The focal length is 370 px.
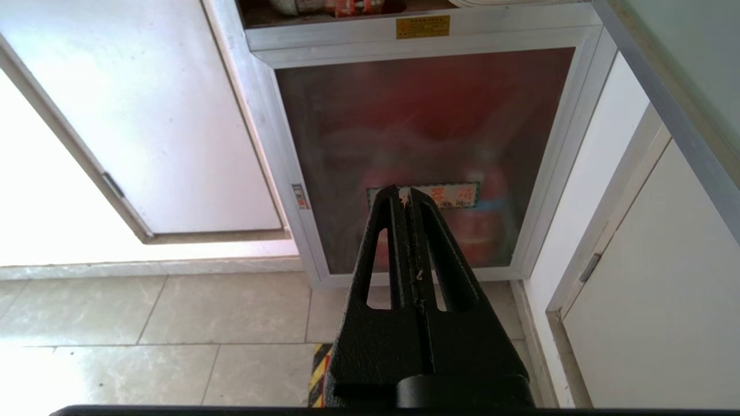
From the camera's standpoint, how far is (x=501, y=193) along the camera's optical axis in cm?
93.9

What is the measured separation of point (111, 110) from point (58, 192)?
414 millimetres

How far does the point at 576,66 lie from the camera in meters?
0.701

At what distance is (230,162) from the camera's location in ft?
3.774

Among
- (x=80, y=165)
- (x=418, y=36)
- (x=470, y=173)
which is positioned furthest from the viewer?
(x=80, y=165)

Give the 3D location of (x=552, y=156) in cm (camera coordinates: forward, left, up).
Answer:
(85.1, -41.1, 11.4)

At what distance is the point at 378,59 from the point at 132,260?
4.291 feet

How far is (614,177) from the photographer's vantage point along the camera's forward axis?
70.8 centimetres

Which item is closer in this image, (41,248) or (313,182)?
(313,182)

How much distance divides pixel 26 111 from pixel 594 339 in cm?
155.4

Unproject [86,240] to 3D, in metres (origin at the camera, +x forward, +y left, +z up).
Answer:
(1.370, 1.052, -0.123)

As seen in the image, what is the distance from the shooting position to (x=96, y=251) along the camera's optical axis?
1.420 metres

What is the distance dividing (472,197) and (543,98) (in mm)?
289

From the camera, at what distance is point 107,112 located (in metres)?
1.032

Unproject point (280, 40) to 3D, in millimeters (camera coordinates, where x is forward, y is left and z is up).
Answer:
(677, 165, 300)

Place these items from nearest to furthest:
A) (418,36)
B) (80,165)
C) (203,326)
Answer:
(418,36)
(80,165)
(203,326)

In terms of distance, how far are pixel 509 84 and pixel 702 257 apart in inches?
16.74

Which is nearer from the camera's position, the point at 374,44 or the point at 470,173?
the point at 374,44

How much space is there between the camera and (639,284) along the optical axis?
0.691m

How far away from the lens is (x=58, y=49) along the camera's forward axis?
0.910 m

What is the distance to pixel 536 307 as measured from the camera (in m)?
1.139

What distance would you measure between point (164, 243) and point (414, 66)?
1.153 meters

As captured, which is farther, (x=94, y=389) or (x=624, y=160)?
(x=94, y=389)
